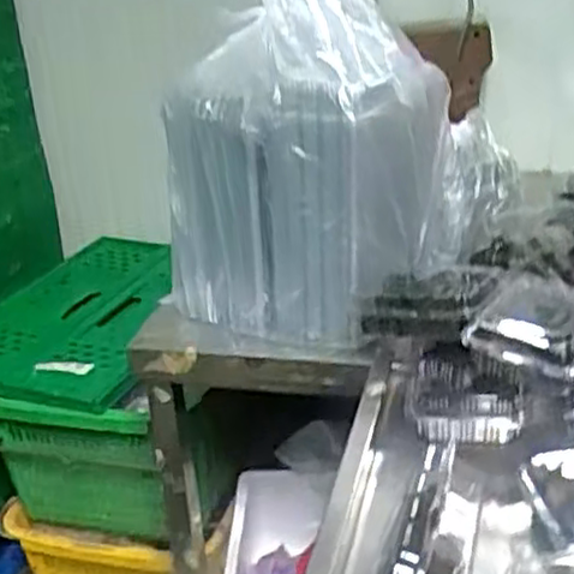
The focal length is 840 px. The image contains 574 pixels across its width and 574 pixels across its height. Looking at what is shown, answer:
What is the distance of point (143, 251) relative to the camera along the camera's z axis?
167.2 centimetres

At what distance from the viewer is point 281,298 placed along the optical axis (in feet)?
3.448

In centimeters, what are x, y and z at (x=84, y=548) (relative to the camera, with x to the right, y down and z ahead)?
(-35.2, 45.5, 147.5)

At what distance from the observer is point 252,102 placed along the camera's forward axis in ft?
3.092

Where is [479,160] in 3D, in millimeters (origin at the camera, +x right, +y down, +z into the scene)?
(295, -194, 1274)

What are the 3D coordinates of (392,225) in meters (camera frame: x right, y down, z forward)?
(0.139, -0.082, 1.108)

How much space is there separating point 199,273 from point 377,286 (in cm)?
23.3

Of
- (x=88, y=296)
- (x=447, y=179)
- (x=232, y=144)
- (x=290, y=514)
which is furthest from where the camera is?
(x=88, y=296)

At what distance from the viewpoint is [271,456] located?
146.3 centimetres

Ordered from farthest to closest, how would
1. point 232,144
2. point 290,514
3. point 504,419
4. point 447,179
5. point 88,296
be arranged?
point 88,296 → point 290,514 → point 447,179 → point 232,144 → point 504,419

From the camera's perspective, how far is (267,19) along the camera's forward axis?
0.977 m

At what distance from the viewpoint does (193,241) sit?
43.31 inches

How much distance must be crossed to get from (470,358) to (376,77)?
0.324 m

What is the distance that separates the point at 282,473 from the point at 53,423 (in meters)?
0.394

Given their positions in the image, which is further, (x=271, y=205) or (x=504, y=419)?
(x=271, y=205)

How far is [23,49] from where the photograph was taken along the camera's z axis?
142.0 centimetres

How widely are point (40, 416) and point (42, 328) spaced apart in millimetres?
238

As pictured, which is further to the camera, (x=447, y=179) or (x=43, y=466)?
(x=43, y=466)

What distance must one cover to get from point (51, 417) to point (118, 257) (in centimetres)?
39.9

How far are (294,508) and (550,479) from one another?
67.8cm

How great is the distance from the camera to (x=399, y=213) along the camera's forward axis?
3.591 feet

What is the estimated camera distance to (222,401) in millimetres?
1422
